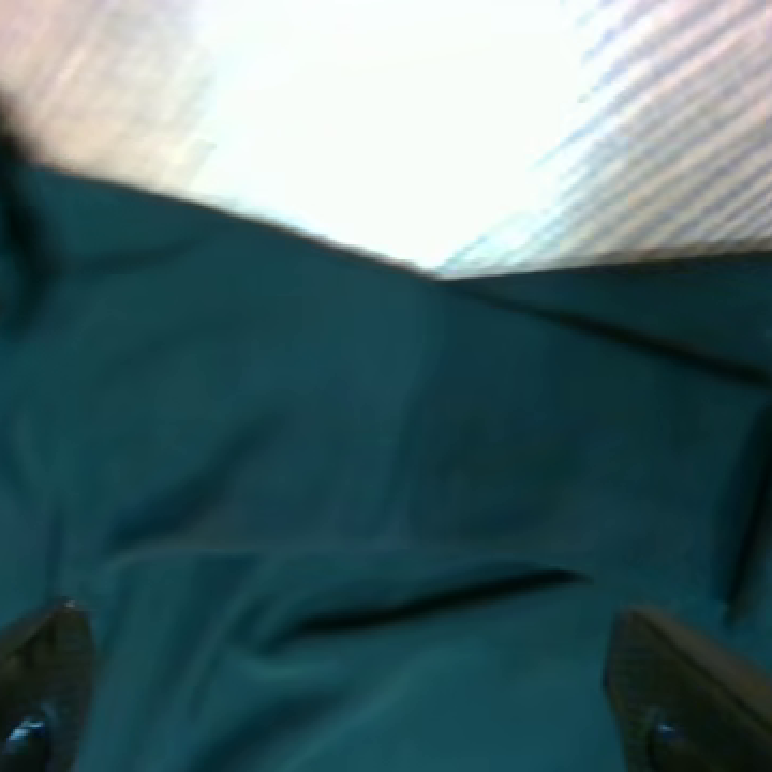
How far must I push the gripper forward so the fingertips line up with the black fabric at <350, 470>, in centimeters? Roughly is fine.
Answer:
16
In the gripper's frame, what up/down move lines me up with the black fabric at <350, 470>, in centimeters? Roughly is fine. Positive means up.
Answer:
-7
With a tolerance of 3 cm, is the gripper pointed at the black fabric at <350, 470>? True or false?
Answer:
False
